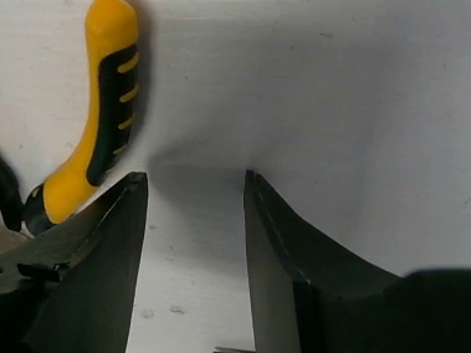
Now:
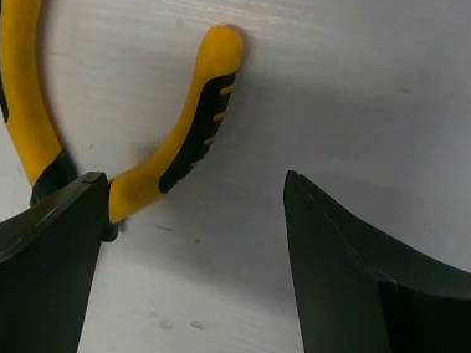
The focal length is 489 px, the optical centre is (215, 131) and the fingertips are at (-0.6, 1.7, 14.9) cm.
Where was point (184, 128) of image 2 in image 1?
[95, 115]
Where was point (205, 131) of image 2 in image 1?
[116, 114]
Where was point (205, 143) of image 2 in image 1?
[121, 128]
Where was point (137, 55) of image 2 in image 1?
[35, 42]
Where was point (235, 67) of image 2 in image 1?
[131, 39]
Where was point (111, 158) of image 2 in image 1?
[42, 156]
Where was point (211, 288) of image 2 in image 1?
[181, 273]
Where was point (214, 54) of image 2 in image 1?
[101, 29]
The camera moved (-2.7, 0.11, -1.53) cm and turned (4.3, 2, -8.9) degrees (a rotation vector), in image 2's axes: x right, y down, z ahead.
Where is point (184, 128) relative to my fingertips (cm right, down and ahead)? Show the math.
Match in image 1: (95, 115)
Lens distortion: small
Without the rotation = (95, 115) rotated by (-4.3, -2, 8.9) degrees = (78, 132)
Shift in x = 78 - 184 = -106 px
Pixels from centre = 78 - 215 = -137 px
Depth = (focal length · move right - pixels from centre · move ahead) / shift = (489 · (-2.7) - (-137) · (-1.53)) / (-106) = (-1320.3 - 209.61) / (-106) = -1529.91 / (-106) = 14.4 cm
Right of the camera = (x - centre x) · depth / focal length = (184 - 215) · 14.4 / 489 = -0.9 cm
Down from the camera = (y - centre y) · depth / focal length = (128 - 131) · 14.4 / 489 = -0.1 cm
From the fingertips = (right, down, depth) - fingertips = (-0.9, -0.1, 14.4) - (-0.6, 1.7, 14.9) = (-0.3, -1.8, -0.5) cm
If I closed now, would that point be between the fingertips? maybe
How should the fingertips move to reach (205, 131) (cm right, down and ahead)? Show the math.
Match in image 1: (116, 114)
Lens distortion: small
Without the rotation = (116, 114) rotated by (-4.3, -2, 8.9) degrees = (99, 134)
Shift in x = 99 - 205 = -106 px
Pixels from centre = 99 - 215 = -116 px
Depth = (focal length · move right - pixels from centre · move ahead) / shift = (489 · (-2.7) - (-116) · (-1.53)) / (-106) = (-1320.3 - 177.48) / (-106) = -1497.78 / (-106) = 14.1 cm
Right of the camera = (x - centre x) · depth / focal length = (205 - 215) · 14.1 / 489 = -0.3 cm
Down from the camera = (y - centre y) · depth / focal length = (131 - 131) · 14.1 / 489 = 0.0 cm
From the fingertips = (right, down, depth) - fingertips = (-0.3, 0.0, 14.1) - (-0.6, 1.7, 14.9) = (0.3, -1.7, -0.8) cm
If I closed now, would that point be between the fingertips? maybe
